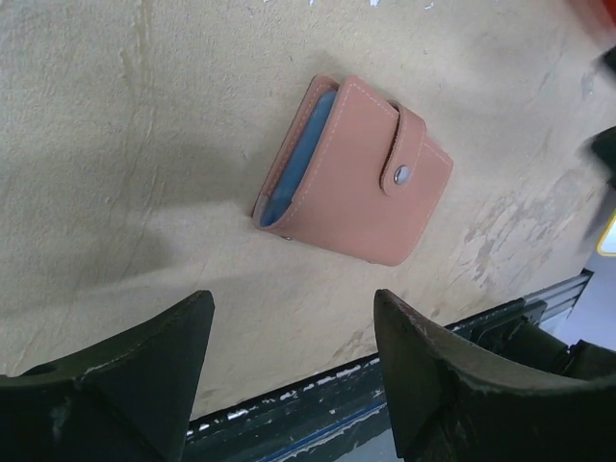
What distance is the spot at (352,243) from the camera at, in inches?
7.6in
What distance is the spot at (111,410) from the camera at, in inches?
2.8in
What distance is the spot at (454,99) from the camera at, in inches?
8.8in
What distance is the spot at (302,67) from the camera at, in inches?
6.1in
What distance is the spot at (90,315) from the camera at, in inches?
5.8in
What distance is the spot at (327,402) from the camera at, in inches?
11.6in
